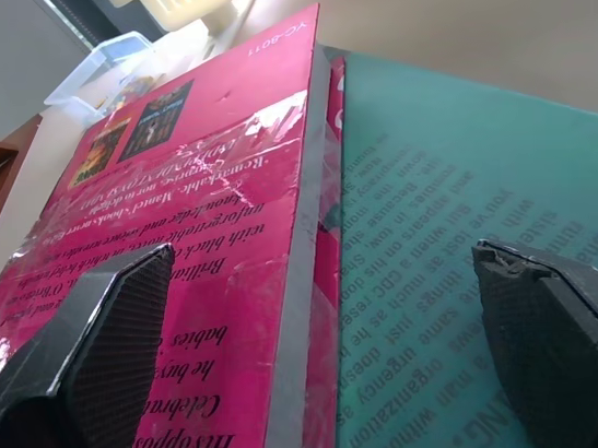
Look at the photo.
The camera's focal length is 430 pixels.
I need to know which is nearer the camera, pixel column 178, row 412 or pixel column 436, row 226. pixel column 178, row 412
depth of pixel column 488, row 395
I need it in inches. 3.4
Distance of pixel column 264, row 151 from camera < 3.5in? no
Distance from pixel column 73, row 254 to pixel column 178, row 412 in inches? 4.0
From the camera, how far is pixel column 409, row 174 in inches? 5.3
